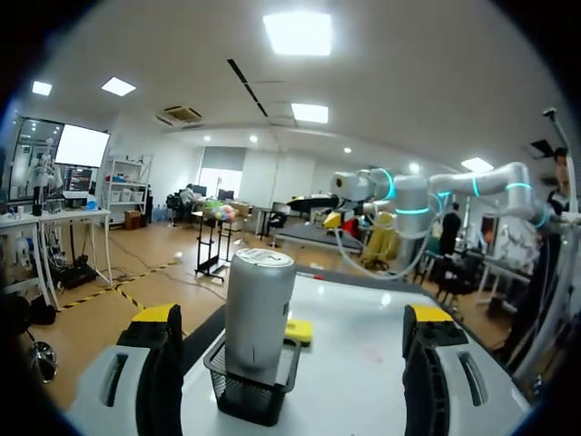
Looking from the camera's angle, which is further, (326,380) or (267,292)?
(326,380)

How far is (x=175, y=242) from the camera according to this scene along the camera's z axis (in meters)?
3.030

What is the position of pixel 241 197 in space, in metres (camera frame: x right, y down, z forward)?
(-1.453, -0.733, 5.009)

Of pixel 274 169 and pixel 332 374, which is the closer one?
pixel 332 374

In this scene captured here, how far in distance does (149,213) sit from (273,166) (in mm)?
3495

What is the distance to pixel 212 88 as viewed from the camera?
2.209 metres

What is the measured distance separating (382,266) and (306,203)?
3.543 m

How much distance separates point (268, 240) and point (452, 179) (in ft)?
14.366

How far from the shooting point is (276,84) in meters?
2.152

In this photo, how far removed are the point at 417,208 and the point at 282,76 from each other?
2.441m

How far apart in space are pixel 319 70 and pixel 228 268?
282.1cm

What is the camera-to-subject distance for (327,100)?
2.426 meters

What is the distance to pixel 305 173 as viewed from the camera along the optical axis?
4.872 meters

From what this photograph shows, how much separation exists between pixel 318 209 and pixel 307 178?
450.3 centimetres

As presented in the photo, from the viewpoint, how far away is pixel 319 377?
21.7 cm

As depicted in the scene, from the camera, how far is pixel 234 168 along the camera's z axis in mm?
4972

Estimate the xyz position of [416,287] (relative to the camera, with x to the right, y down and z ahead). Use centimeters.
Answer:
(50.9, 26.3, 66.2)

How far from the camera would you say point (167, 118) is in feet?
10.373

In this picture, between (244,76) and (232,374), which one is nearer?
(232,374)

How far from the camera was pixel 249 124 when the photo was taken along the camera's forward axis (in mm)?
3721

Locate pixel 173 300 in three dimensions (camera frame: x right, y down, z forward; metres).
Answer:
(-1.113, 0.693, 1.415)

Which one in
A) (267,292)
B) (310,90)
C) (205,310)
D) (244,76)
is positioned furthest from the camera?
(310,90)

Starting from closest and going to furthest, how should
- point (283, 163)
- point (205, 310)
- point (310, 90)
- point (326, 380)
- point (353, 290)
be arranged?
1. point (326, 380)
2. point (353, 290)
3. point (205, 310)
4. point (310, 90)
5. point (283, 163)
